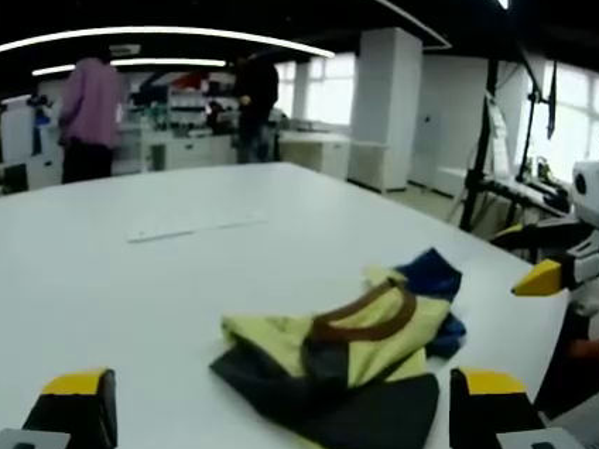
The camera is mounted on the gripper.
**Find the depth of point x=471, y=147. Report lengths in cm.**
419.5 centimeters

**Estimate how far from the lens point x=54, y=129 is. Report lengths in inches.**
63.6 inches

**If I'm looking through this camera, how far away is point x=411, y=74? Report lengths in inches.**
164.9 inches

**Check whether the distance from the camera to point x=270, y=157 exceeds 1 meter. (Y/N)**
Y

